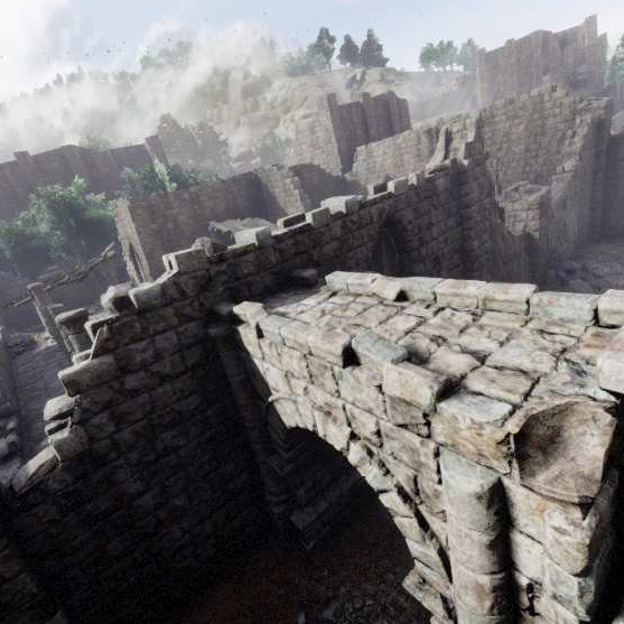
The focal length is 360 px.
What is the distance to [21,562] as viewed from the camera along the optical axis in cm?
463

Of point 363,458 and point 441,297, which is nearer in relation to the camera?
point 363,458

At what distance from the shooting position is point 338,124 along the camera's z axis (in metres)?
33.5

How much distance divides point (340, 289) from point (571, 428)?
4127mm

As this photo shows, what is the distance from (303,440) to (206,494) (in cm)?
213

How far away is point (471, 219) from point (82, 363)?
1119 centimetres

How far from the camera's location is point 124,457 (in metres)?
5.66

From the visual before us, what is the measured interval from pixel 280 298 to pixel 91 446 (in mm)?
3823

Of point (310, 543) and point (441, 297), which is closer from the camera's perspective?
point (441, 297)

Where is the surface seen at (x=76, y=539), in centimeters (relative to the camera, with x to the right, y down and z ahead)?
(-356, 344, 532)

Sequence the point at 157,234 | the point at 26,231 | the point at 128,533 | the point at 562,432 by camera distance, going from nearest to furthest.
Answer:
the point at 562,432 < the point at 128,533 < the point at 157,234 < the point at 26,231

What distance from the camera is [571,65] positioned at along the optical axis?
67932 mm

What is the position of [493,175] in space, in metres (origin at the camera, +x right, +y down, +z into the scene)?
(16.33, -12.30, 32.71)

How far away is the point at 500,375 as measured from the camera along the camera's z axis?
10.1 feet

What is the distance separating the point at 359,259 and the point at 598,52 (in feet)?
292

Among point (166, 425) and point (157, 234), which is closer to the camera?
point (166, 425)

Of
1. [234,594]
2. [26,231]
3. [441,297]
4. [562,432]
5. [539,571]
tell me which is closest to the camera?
[562,432]

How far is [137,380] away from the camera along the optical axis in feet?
18.6

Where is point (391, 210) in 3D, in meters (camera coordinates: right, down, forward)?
(2.03, -2.60, 9.23)

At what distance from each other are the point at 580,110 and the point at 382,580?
991 inches

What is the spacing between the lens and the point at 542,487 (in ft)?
8.34

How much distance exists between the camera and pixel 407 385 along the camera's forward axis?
3123mm

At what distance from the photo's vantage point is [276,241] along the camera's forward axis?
23.1 feet
